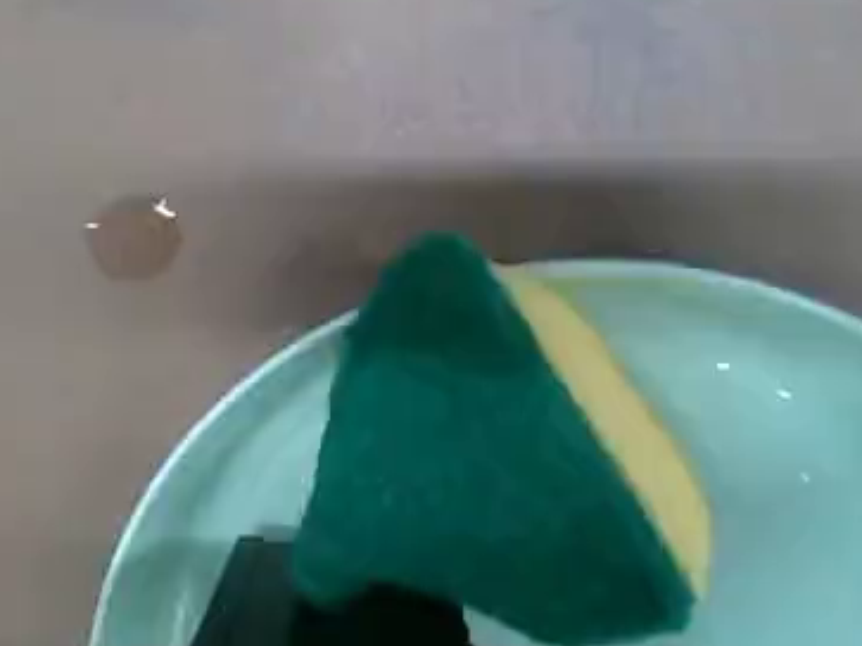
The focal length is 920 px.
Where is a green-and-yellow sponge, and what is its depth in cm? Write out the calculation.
Position in the image: (480, 454)
Edges: (492, 619), (552, 288)
Apparent size = sqrt((552 - 492)^2 + (619 - 288)^2) = 336 px
True size ≈ 5.1 cm
Depth = focal length * true size / apparent size = 920 * 5.1 / 336 = 14.0 cm
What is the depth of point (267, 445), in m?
0.169
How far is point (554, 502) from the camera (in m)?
0.132
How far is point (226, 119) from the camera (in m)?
0.168
